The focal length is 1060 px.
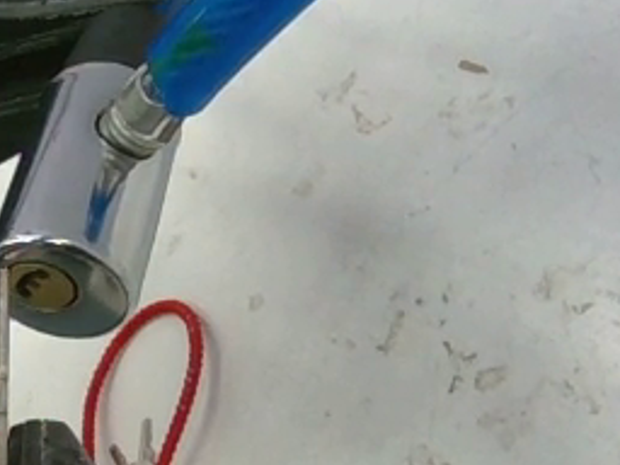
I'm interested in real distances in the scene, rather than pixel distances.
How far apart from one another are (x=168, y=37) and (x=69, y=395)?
31.8 centimetres

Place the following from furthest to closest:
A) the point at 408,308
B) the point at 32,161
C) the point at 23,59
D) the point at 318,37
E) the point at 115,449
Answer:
1. the point at 318,37
2. the point at 115,449
3. the point at 408,308
4. the point at 23,59
5. the point at 32,161

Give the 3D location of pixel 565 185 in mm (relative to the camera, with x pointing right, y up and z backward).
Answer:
(73, 13, -350)

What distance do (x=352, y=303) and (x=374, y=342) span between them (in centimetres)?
1.8

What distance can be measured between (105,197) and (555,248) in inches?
8.16

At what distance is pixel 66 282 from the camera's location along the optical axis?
0.159 metres

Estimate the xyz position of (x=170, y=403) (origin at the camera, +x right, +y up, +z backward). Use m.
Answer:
(-0.054, -0.066, -0.408)

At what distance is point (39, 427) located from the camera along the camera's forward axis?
0.436ft

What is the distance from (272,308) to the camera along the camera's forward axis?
399mm

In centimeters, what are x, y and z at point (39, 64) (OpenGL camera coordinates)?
(-5.3, 3.4, -20.6)

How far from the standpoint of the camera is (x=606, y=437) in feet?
1.016

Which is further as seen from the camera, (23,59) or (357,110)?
(357,110)

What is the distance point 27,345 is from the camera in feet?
1.567

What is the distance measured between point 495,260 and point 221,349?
0.354 ft

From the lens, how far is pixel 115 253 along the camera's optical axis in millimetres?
160

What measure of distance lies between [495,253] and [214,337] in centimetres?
11.2

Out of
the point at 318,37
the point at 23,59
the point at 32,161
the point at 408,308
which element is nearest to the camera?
the point at 32,161

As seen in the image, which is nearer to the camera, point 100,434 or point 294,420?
point 294,420

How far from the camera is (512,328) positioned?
0.340 meters

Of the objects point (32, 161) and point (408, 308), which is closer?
point (32, 161)

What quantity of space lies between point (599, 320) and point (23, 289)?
0.675ft

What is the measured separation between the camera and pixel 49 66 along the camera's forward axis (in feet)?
0.676

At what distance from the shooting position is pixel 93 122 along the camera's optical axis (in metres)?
0.168
